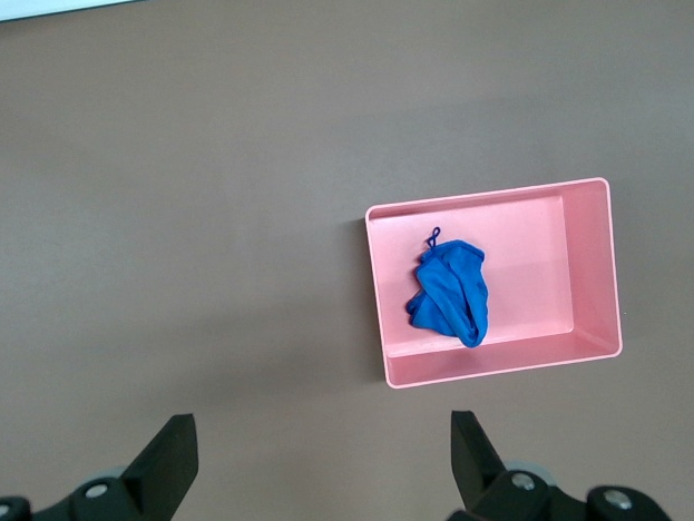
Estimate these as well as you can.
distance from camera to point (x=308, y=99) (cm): 62.9
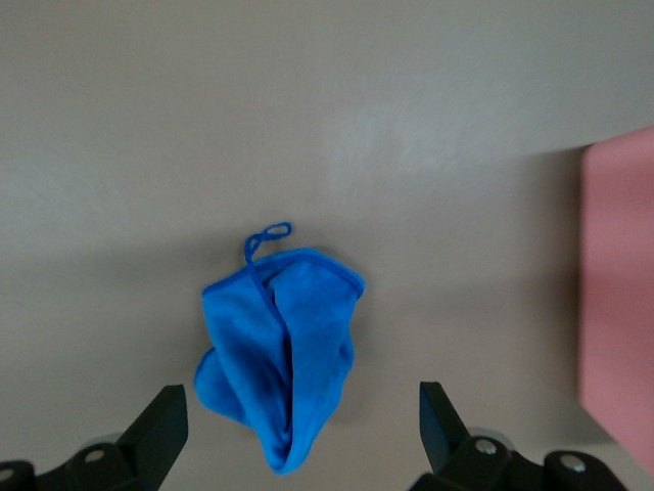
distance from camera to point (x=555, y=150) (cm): 29.5
